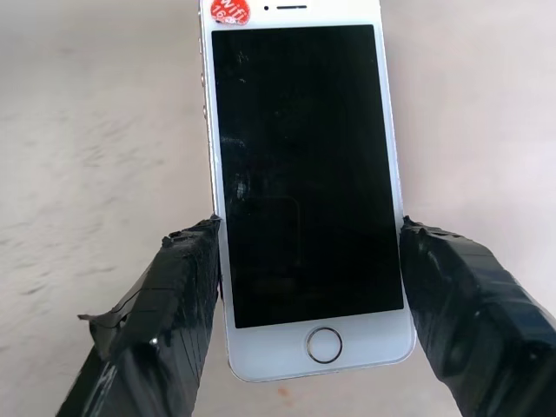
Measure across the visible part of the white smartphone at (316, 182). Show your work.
Physical size ≈ 5.4 cm
Edge pixels: (212, 192), (398, 175)
Size in the image = √((398 - 212)² + (192 - 175)²) = 187 px
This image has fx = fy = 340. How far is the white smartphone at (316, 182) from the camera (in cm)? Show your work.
Depth = focal length · physical size / size in the image = 340 · 5.4 / 187 = 9.8 cm
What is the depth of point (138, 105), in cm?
11.9
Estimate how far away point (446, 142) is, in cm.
12.9
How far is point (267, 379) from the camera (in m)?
0.09
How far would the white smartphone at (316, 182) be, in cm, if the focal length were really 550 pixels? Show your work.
Depth = focal length · physical size / size in the image = 550 · 5.4 / 187 = 15.9 cm
